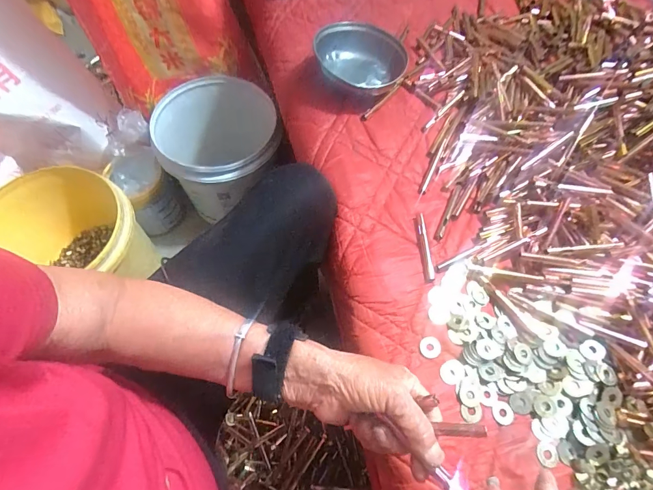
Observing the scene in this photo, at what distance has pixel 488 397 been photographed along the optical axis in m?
0.380

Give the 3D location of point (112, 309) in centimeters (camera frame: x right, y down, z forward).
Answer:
(-17.7, 5.3, 30.2)

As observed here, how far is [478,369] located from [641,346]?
17.5 centimetres

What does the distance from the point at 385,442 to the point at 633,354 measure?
30.5 centimetres

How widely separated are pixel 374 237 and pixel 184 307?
0.780ft

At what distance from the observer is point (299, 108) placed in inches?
22.40

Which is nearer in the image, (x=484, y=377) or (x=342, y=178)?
(x=484, y=377)

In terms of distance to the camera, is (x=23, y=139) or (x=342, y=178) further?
(x=23, y=139)

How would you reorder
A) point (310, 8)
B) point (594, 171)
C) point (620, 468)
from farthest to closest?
point (310, 8) > point (594, 171) > point (620, 468)

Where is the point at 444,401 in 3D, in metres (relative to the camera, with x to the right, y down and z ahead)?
(0.123, 0.162, 0.378)

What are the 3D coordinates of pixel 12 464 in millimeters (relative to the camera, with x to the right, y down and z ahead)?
(-156, 109, 181)

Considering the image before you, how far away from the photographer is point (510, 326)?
0.415m

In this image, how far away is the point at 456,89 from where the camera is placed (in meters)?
0.568

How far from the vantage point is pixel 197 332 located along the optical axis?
312mm

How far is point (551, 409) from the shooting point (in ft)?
1.225

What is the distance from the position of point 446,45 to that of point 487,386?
0.556 meters

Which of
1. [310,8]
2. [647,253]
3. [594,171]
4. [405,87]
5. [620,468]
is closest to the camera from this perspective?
[620,468]

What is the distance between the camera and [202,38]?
31.13 inches

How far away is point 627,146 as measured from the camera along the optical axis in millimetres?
494

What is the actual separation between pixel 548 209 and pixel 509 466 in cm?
30.3

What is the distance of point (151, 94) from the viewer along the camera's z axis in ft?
2.825

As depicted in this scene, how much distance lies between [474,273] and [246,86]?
0.693 metres

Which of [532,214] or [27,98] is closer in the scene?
[532,214]
